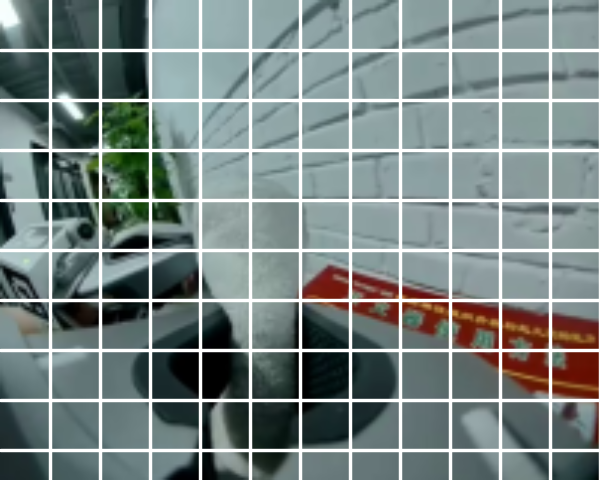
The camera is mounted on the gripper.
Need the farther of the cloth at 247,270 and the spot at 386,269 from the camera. the spot at 386,269
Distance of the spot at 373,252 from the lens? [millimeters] 311mm
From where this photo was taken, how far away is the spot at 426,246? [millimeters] 240mm
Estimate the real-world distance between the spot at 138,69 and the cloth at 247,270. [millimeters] 4066mm
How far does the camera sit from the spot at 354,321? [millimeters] 85mm
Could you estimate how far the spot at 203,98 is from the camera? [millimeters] 522mm
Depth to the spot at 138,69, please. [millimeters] 1553mm
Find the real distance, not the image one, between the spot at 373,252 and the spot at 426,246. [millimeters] 88mm
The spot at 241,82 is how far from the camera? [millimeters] 347mm
